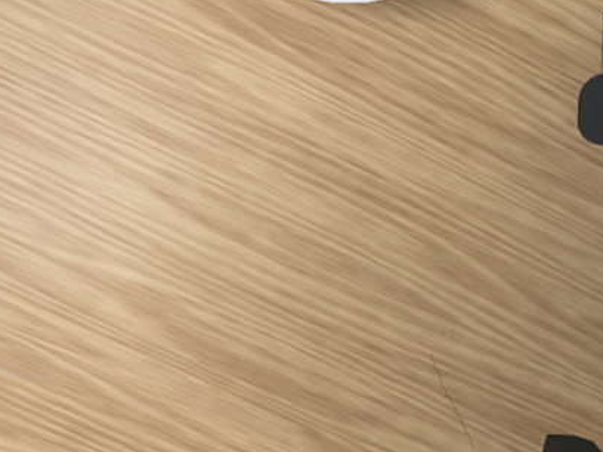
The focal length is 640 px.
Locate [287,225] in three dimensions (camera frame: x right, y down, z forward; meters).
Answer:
(-0.004, 0.000, 0.178)

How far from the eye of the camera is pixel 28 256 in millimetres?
177

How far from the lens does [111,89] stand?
0.170 meters

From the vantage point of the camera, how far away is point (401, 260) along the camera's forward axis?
18.1 cm

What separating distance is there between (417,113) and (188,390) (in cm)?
10.3

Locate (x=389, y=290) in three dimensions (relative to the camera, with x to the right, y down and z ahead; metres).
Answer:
(0.025, 0.018, 0.182)

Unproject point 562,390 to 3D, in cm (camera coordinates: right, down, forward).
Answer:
(7.7, 4.9, 19.0)

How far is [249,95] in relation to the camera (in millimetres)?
171

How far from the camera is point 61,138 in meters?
0.172

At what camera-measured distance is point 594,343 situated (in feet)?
0.615

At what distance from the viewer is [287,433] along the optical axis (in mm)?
190

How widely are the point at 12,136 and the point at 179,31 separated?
5.4cm

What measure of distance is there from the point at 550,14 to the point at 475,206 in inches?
2.15

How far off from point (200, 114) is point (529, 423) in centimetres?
13.2

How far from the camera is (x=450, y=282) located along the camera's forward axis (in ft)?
0.599

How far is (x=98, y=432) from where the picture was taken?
7.39 inches
